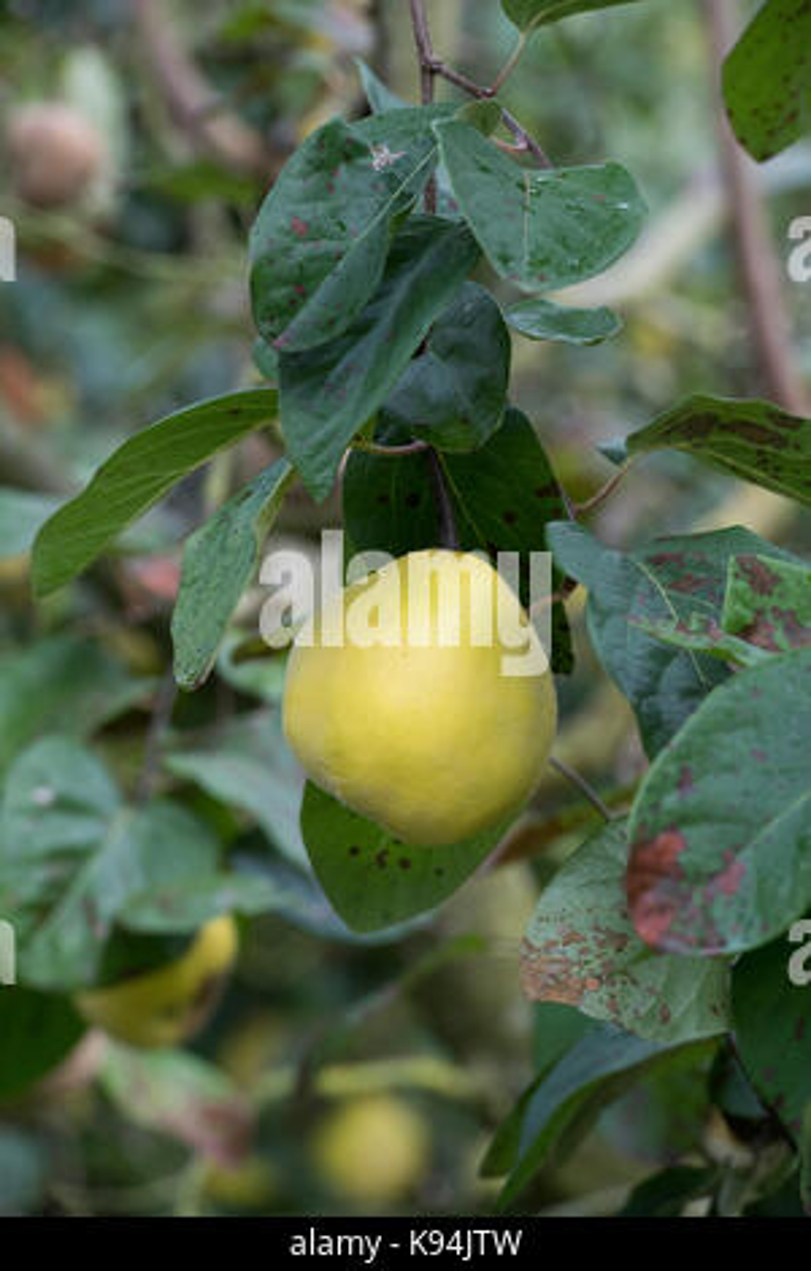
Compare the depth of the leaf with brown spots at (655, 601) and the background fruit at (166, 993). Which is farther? Seen from the camera, of the leaf with brown spots at (655, 601) and the background fruit at (166, 993) the further one is the background fruit.
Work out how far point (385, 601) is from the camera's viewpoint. The range from the camera to point (385, 601) is 66.9 cm.
